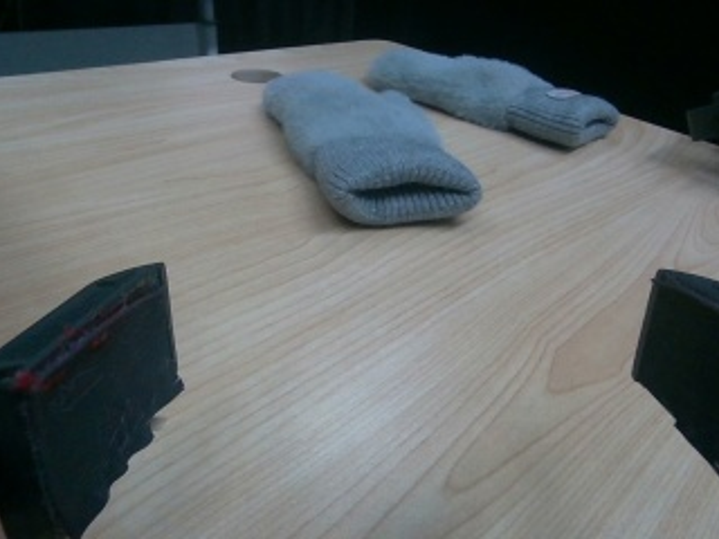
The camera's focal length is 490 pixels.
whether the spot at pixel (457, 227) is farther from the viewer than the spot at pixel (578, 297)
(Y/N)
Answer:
Y
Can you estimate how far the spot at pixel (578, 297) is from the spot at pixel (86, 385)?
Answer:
About 21.3cm.
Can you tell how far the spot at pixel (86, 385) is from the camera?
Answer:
The camera is 6.4cm from the spot at pixel (86, 385).
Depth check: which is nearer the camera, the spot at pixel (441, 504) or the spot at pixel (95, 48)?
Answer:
The nearer one is the spot at pixel (441, 504).
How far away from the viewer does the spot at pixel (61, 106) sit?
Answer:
About 36.7cm from the camera.
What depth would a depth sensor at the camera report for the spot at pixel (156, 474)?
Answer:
Looks like 13.9cm.
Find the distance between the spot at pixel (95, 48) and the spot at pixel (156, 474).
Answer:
142.7cm or so.
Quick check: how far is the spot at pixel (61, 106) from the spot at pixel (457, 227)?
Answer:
Around 31.2cm.
